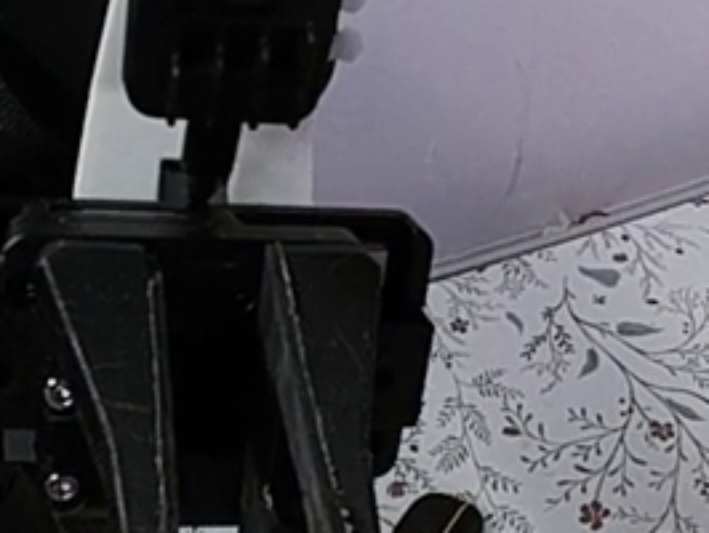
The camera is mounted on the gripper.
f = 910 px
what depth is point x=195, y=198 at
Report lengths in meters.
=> 0.180
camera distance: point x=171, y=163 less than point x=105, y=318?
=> No.
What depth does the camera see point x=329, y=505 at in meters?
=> 0.129
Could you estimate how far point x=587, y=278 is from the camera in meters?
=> 0.652
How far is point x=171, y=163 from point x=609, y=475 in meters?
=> 0.411
